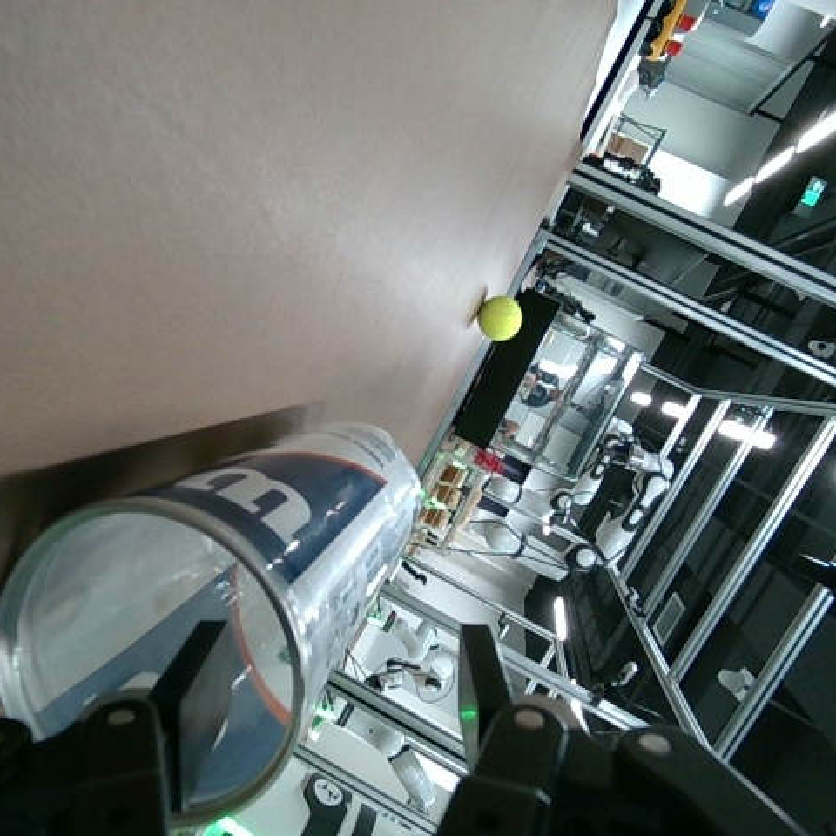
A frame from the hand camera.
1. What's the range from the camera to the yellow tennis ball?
Roughly 101 cm.
